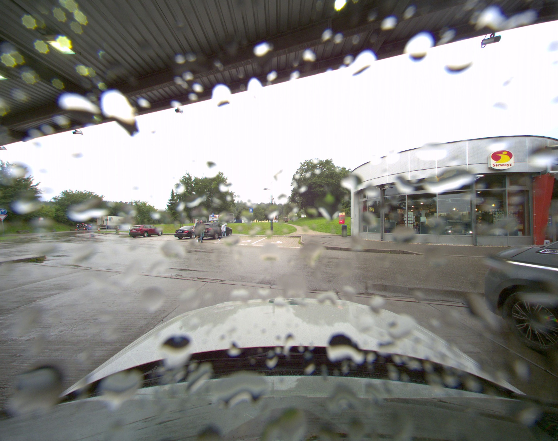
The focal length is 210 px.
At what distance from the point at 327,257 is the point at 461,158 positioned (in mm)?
9028

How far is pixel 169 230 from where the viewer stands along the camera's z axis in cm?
3892

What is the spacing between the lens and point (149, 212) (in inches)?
2857

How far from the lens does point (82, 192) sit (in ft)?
193

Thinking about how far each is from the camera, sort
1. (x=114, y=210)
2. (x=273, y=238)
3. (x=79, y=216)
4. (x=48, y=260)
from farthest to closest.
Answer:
1. (x=114, y=210)
2. (x=79, y=216)
3. (x=273, y=238)
4. (x=48, y=260)

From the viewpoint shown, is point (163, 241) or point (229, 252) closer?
point (229, 252)

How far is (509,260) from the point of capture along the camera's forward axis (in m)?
2.71

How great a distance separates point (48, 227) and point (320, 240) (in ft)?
211

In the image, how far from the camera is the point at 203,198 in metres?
51.7

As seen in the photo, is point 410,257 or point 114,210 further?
point 114,210

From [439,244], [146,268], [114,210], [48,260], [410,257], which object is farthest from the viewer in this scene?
[114,210]

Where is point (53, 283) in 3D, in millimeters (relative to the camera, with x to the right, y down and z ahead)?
(-5919, 1619, 5381)

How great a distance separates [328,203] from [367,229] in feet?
90.9

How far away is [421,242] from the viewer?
12087 mm

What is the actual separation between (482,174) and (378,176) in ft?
16.5

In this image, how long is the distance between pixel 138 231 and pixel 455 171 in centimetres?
3183

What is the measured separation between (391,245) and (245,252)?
7639 mm

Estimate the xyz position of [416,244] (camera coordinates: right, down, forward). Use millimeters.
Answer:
(7298, 1359, 11372)

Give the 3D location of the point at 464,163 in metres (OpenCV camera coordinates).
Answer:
(9.35, -2.84, 10.78)

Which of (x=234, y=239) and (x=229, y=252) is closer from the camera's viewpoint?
(x=229, y=252)

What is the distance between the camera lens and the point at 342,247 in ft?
35.1

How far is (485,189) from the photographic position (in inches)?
426

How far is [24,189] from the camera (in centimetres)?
4077
